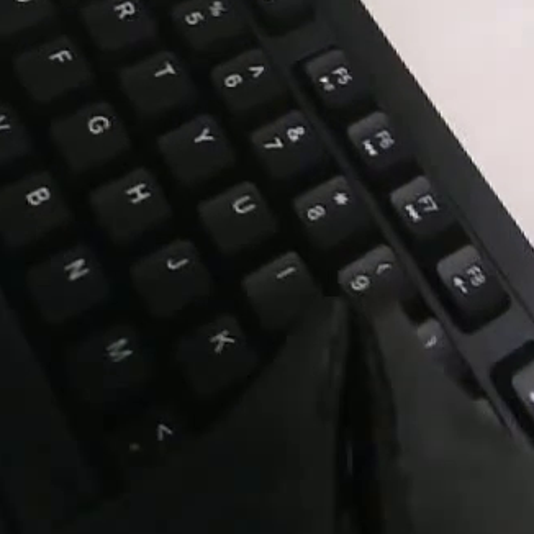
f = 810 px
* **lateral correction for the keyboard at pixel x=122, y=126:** 5 centimeters to the left
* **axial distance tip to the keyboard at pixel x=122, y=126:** 8 centimeters
